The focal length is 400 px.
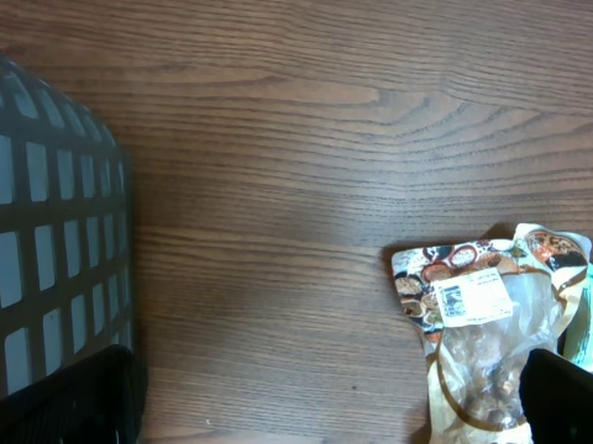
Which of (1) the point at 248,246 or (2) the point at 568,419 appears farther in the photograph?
(1) the point at 248,246

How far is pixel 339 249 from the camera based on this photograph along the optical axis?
315mm

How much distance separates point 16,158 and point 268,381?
242 millimetres

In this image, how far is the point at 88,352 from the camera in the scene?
21.5cm

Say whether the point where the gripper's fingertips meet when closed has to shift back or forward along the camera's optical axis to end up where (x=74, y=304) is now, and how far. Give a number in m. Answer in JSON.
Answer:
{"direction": "forward", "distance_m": 0.107}

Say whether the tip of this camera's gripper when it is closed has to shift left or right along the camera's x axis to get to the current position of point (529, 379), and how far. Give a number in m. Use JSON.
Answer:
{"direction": "right", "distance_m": 0.046}

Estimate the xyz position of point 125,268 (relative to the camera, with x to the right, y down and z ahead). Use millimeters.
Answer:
(-117, 32, 287)

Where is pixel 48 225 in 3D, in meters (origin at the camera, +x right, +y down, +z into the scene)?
(-0.105, 0.001, 0.179)

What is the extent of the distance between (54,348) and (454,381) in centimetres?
27.3

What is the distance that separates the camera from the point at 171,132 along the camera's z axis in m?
0.31

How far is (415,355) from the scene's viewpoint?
0.32 m

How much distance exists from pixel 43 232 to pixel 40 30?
211mm

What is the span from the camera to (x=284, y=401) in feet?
1.08

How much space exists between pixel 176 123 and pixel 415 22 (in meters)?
0.20

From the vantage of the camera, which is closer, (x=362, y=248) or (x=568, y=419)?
(x=568, y=419)

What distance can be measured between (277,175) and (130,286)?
5.26 inches

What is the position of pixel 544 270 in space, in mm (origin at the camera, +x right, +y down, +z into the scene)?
(184, 36, 282)

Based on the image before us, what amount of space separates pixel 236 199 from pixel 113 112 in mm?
111

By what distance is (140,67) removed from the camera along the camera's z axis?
307mm

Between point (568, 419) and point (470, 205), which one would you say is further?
point (470, 205)

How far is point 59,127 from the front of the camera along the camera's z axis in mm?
195

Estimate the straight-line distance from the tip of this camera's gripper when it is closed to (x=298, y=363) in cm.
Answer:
24.3

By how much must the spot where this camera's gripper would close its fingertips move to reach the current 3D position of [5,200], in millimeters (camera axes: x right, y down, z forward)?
(-111, -42, 57)

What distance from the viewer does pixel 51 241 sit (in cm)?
18.1

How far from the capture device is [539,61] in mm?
297
